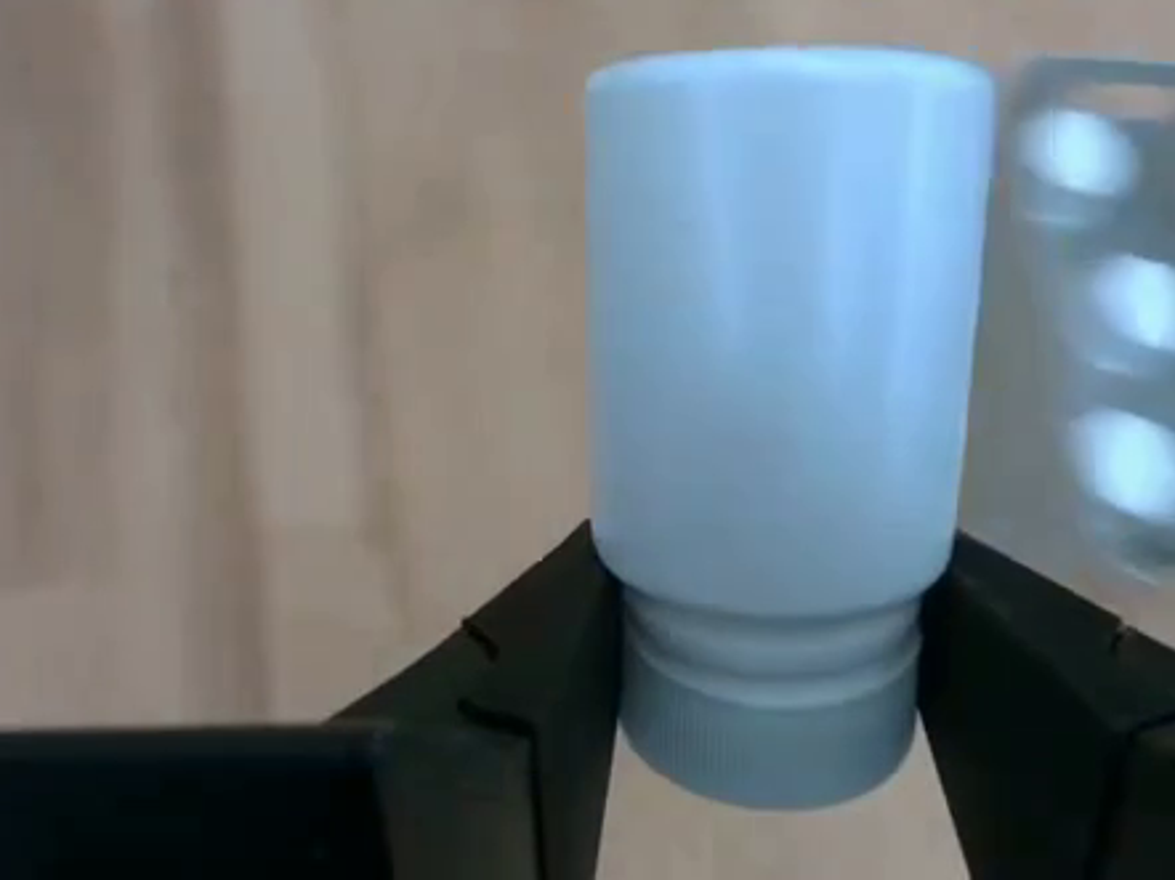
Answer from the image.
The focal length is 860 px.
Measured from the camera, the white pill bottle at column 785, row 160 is 7 cm away.
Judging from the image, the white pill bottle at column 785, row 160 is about 7 cm long.
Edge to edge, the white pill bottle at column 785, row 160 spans 4 cm.
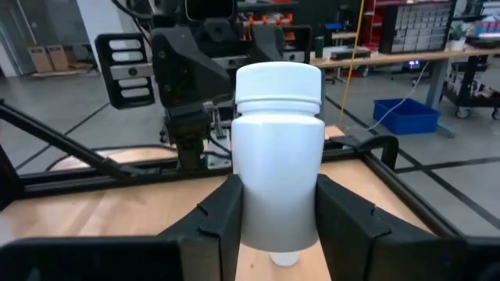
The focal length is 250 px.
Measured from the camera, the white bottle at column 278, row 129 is 9 cm away.
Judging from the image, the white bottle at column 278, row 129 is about 7 cm long.
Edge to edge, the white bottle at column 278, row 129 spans 3 cm.
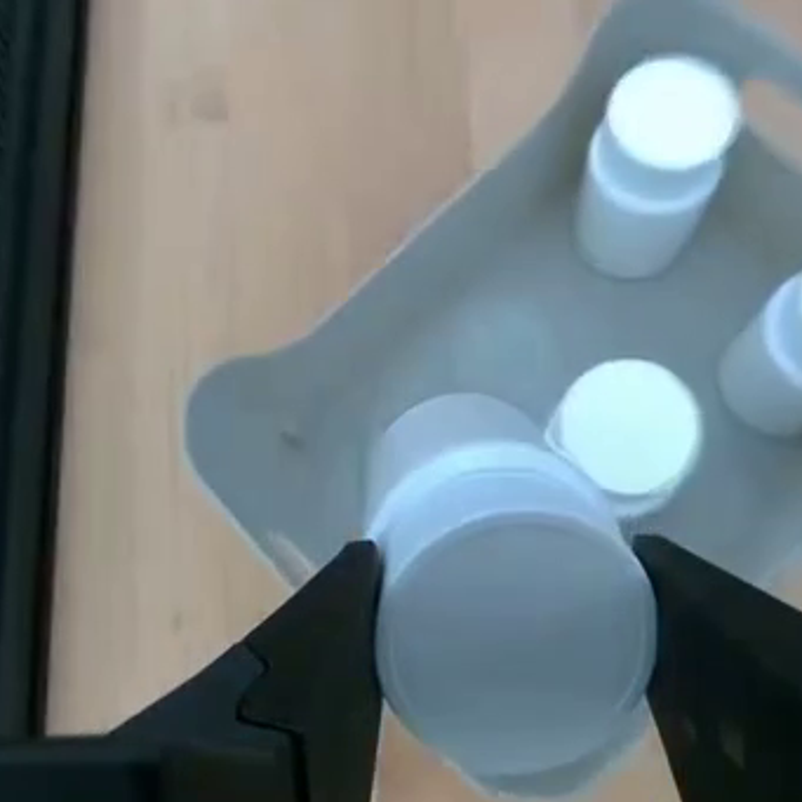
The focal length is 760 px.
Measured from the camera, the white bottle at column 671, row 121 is 21 cm away.
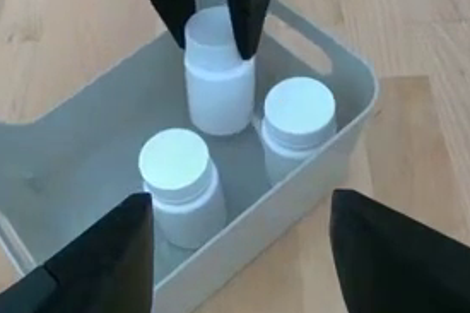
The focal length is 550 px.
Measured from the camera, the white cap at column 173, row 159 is 27 cm away.
